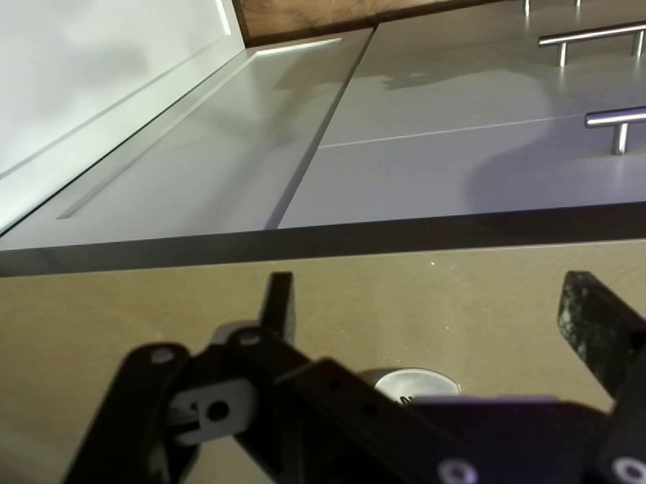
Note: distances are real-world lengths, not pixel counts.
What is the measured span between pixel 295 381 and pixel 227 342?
2.8 centimetres

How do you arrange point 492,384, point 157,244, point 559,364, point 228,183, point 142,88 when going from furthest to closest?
point 142,88
point 228,183
point 157,244
point 492,384
point 559,364

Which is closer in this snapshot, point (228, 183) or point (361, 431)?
point (361, 431)

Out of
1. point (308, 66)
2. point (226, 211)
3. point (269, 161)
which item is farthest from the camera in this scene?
point (308, 66)

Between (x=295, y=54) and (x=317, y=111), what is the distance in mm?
389

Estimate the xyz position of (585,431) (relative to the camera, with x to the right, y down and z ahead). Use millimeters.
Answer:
(47, 34, 87)

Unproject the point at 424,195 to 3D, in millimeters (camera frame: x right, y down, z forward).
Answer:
(77, -35, 374)

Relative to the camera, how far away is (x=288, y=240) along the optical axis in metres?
0.353

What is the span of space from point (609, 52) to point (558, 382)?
0.421 metres

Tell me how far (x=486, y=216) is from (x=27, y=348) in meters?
0.410

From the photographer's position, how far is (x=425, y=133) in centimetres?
48.2

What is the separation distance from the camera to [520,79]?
0.555 metres

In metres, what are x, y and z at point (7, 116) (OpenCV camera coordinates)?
(-0.316, -0.126, 0.506)

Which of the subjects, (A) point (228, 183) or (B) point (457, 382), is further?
(A) point (228, 183)

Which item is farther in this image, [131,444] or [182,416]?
[182,416]

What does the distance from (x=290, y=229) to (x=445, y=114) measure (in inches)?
9.72

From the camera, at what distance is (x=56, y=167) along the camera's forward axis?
56.1 centimetres

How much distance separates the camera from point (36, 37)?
1.798 ft

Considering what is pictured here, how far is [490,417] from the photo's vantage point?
0.299 feet

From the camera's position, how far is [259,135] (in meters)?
0.589

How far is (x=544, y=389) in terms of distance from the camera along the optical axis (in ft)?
1.163

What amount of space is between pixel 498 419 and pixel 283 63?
2.930ft

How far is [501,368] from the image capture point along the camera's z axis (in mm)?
351
